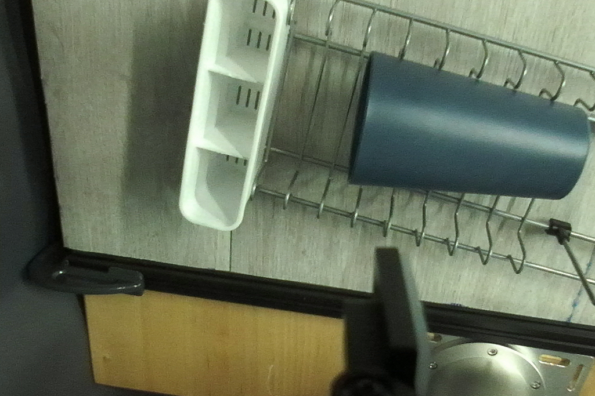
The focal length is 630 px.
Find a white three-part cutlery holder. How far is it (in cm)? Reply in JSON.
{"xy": [241, 104], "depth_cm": 39.8}
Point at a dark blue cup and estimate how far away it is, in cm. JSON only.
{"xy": [471, 130], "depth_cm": 39.8}
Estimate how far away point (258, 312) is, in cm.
58.9
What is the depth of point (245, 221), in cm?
54.3
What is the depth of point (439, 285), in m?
0.55
